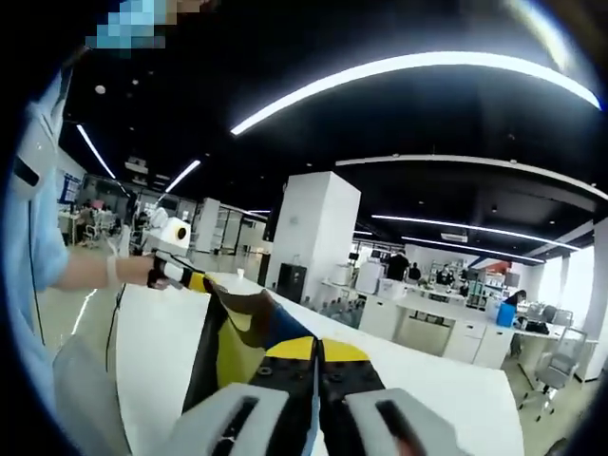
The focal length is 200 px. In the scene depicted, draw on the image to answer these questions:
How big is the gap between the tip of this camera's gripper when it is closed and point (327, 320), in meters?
1.121

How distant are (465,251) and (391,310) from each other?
4688 mm

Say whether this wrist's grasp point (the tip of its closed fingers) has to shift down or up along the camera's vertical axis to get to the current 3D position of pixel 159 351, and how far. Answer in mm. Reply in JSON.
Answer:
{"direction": "down", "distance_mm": 275}

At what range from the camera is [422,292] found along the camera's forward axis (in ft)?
13.781

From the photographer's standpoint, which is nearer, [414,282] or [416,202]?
[416,202]

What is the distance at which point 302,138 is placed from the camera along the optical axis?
2640mm

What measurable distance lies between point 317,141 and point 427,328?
4143 mm

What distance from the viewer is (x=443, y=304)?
101.46 inches

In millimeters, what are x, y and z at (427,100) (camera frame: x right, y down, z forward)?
(1123, -1427, 1355)

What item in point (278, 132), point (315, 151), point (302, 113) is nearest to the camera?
point (302, 113)

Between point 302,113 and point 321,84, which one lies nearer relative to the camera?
point 321,84

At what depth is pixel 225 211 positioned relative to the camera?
5.133 m

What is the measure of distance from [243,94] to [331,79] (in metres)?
1.253

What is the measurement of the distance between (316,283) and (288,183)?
186.8 cm

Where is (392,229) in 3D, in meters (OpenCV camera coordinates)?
(2.246, -0.430, 5.416)

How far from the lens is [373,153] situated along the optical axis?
2636 millimetres

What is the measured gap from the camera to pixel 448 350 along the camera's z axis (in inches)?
63.36

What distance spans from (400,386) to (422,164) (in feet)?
9.485

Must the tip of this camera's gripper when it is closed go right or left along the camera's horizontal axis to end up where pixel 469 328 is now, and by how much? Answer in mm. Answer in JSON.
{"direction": "right", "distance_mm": 1648}

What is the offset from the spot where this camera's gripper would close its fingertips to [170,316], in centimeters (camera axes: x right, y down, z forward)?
(-62.3, 25.3, 52.5)

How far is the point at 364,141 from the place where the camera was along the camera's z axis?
2412mm

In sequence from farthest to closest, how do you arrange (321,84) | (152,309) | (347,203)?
(347,203), (321,84), (152,309)

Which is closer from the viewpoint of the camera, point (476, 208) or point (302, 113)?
point (302, 113)

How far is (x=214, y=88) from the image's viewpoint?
164.1 centimetres

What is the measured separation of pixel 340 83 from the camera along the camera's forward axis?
3.897ft

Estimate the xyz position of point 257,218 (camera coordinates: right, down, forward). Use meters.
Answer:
(-1.519, -0.716, 5.242)

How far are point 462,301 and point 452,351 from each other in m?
3.027
